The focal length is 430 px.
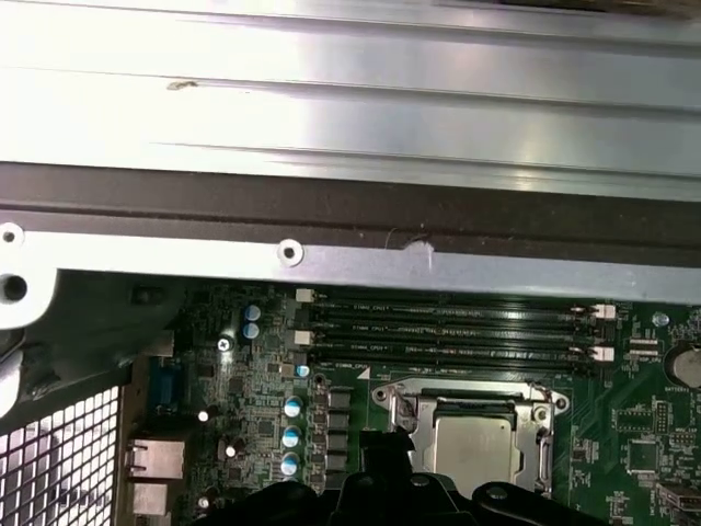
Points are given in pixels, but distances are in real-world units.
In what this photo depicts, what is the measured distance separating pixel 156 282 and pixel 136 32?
0.19 meters

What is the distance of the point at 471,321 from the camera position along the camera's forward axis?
0.734 feet

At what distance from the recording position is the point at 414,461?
0.21 meters

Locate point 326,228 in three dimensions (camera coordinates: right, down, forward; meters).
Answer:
(-0.004, -0.007, 0.077)

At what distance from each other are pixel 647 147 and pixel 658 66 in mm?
49

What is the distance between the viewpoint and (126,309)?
13.2cm

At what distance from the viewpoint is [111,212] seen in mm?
76

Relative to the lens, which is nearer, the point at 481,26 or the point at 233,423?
the point at 233,423

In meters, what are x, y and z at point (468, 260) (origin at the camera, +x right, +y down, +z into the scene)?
(0.021, -0.002, 0.077)

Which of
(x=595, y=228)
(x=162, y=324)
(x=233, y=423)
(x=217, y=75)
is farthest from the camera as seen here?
(x=217, y=75)

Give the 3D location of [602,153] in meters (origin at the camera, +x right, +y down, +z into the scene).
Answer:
(0.152, -0.069, 0.259)

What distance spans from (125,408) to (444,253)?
0.17m

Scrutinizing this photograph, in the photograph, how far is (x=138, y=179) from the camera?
7.6 cm

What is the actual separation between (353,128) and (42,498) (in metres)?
0.22

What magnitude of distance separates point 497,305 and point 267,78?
0.18 meters

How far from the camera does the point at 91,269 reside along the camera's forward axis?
0.252 ft

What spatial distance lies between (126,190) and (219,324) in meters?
0.16

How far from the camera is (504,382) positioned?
0.22 m

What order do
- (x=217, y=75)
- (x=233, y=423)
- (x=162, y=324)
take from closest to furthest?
1. (x=162, y=324)
2. (x=233, y=423)
3. (x=217, y=75)

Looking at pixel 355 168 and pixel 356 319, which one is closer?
pixel 356 319

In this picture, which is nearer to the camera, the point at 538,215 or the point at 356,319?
the point at 538,215

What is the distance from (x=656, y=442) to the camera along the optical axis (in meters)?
0.23

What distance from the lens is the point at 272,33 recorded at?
25.5 centimetres
